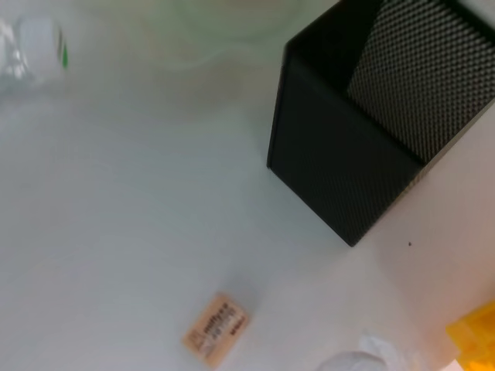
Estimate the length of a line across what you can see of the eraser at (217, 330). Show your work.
Actual size ≈ 2.3 cm
Endpoints: (199, 316), (234, 343)
Size in pixels = √((234 − 199)² + (343 − 316)²) = 44 px
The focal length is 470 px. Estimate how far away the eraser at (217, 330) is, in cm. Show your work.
Depth = focal length × actual size ÷ size in pixels = 470 × 2.3 ÷ 44 = 24.6 cm
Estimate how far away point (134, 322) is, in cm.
24.8
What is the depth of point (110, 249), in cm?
26.2
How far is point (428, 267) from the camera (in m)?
0.27
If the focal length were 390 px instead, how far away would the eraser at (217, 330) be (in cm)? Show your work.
Depth = focal length × actual size ÷ size in pixels = 390 × 2.3 ÷ 44 = 20.4 cm
